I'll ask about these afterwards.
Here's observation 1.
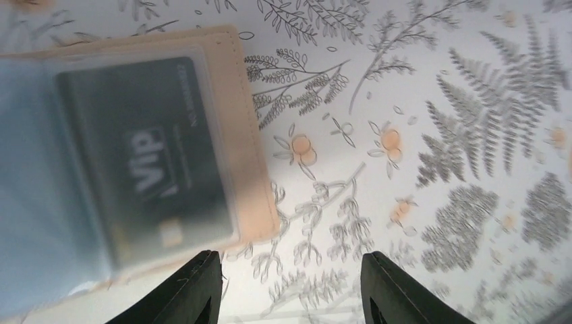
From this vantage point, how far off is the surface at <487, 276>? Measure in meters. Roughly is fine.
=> ~0.21 metres
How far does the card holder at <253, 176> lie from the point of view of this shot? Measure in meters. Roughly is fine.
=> ~0.15 metres
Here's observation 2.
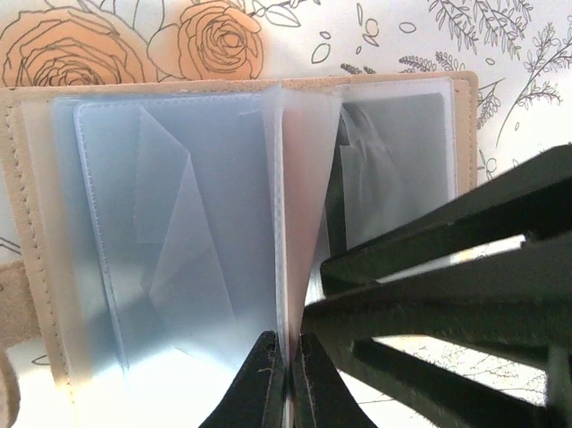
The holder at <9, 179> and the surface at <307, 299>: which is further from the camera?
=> the surface at <307, 299>
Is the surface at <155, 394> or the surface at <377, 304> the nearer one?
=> the surface at <377, 304>
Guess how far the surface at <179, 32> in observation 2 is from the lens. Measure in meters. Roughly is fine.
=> ~0.11 metres
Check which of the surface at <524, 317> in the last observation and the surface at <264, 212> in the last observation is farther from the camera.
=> the surface at <264, 212> in the last observation
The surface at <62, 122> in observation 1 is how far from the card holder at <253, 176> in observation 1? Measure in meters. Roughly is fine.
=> ~0.08 metres
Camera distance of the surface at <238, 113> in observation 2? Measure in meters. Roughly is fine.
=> ~0.10 metres
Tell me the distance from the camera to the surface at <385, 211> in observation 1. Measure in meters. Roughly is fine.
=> ~0.18 metres
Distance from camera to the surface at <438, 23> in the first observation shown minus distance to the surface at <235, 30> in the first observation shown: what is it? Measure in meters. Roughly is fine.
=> ~0.04 metres
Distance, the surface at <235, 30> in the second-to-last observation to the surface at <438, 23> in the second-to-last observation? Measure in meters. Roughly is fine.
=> ~0.13 metres
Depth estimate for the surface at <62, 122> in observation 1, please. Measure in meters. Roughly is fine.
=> ~0.12 metres
